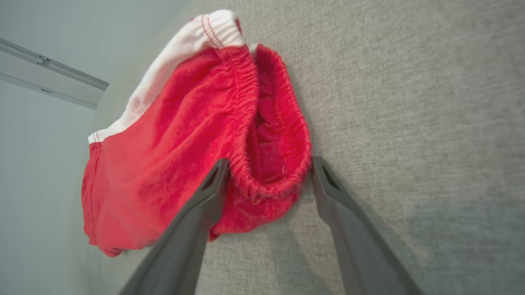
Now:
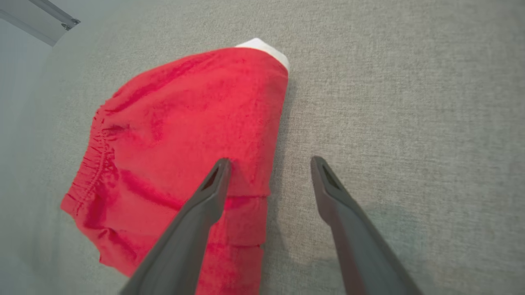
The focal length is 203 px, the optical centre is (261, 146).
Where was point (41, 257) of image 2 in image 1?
[103, 282]
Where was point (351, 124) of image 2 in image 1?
[369, 21]
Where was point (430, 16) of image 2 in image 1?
out of view
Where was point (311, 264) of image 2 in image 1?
[369, 197]
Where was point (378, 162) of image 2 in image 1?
[419, 41]
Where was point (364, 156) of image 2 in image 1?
[398, 43]
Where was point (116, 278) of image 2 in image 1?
hidden
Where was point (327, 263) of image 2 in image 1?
[391, 188]
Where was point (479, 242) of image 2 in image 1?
out of view
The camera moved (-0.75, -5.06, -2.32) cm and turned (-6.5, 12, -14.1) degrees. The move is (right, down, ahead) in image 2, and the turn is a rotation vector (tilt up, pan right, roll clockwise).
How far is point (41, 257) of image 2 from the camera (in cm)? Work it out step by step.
In image 1: (103, 282)
Lens distortion: too large to triangulate
Depth ≈ 23.0 cm
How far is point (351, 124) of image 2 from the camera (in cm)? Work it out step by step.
In image 1: (369, 21)
Lens distortion: small
Without the rotation = (369, 21) rotated by (6.5, -12, 14.1) degrees = (353, 27)
Parallax in y = 27 - 124 = -97 px
Pixels from centre = 27 - 146 = -119 px
Depth = (focal length × move down - pixels from centre × move ahead) / parallax = (203 × (-5.06) - (-119) × (-2.32)) / (-97) = (-1027.18 - 276.08) / (-97) = -1303.26 / (-97) = 13.4 cm
